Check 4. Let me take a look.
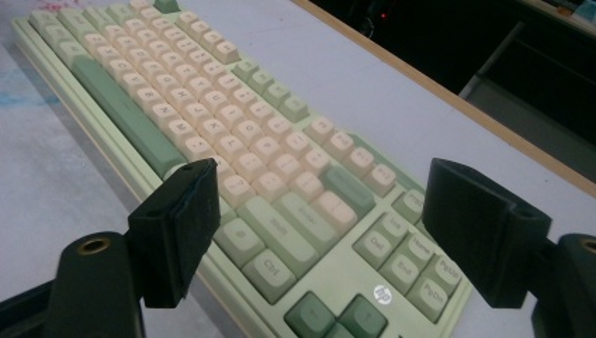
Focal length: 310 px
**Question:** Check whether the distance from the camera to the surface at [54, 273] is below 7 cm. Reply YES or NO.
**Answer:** NO.

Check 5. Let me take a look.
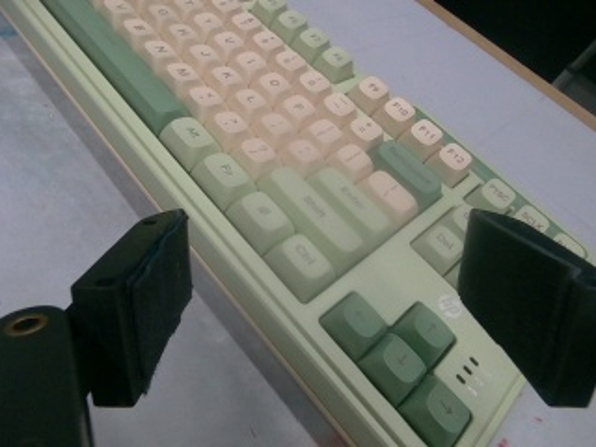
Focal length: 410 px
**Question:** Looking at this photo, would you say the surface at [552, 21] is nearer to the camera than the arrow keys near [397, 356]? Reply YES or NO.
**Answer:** NO.

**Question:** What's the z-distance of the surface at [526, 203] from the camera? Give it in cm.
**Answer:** 20 cm.

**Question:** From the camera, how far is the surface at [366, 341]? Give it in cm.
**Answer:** 14 cm.

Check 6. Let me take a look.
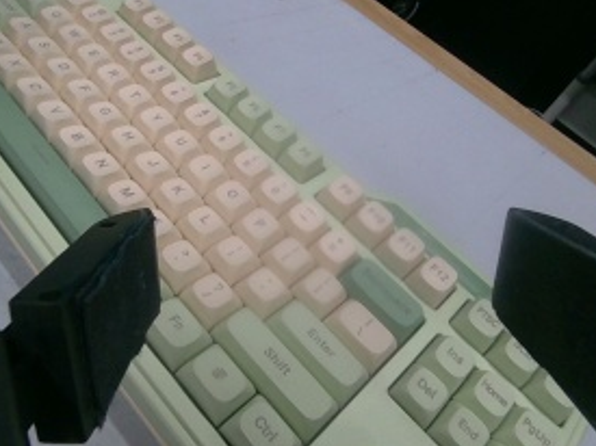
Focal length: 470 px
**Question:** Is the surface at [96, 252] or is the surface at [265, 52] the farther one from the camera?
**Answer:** The surface at [265, 52].

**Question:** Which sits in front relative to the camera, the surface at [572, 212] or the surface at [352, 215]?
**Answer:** The surface at [352, 215].

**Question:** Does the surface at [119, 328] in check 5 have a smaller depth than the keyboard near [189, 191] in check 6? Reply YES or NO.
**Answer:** YES.

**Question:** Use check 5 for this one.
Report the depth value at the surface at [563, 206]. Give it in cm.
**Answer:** 28 cm.

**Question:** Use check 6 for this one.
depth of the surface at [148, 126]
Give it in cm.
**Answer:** 22 cm.

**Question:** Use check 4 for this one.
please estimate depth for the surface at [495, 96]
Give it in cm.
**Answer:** 144 cm.

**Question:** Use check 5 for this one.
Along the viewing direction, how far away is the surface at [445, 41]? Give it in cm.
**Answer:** 39 cm.

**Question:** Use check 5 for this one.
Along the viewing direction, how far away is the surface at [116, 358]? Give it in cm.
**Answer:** 7 cm.

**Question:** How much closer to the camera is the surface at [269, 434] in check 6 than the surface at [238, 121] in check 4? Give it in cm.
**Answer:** 6 cm.

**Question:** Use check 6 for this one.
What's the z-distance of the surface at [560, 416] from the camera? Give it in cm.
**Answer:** 19 cm.

